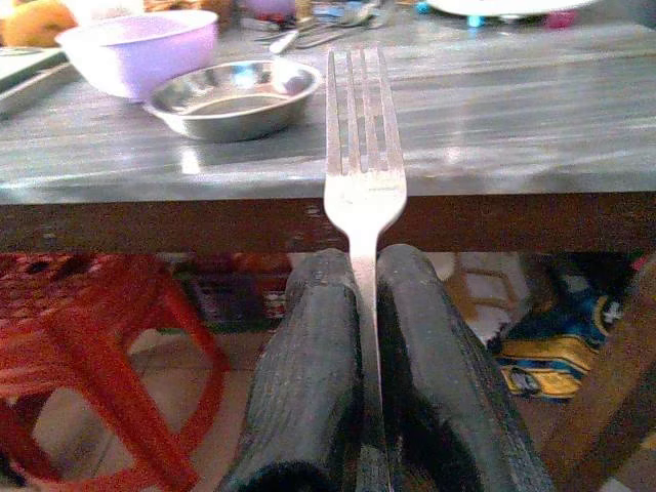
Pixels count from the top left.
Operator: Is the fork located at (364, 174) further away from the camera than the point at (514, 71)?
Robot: no
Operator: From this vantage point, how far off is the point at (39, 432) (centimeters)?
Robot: 87.0
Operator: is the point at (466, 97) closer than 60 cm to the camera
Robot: yes
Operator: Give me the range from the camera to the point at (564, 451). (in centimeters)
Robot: 55.8
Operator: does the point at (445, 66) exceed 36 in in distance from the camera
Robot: no
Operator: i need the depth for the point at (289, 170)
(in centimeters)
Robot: 27.7
